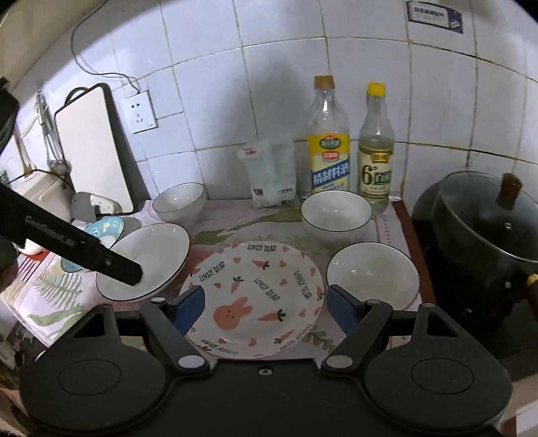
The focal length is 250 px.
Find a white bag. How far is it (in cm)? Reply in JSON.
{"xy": [272, 174], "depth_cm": 47.6}
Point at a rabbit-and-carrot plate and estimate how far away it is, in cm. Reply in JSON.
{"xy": [255, 299], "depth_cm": 34.6}
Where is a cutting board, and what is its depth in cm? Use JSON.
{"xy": [93, 152], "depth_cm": 52.5}
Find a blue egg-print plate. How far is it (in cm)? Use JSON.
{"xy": [104, 228], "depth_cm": 55.2}
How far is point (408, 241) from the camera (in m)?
0.38
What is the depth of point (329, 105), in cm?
36.6
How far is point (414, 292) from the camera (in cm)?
24.5
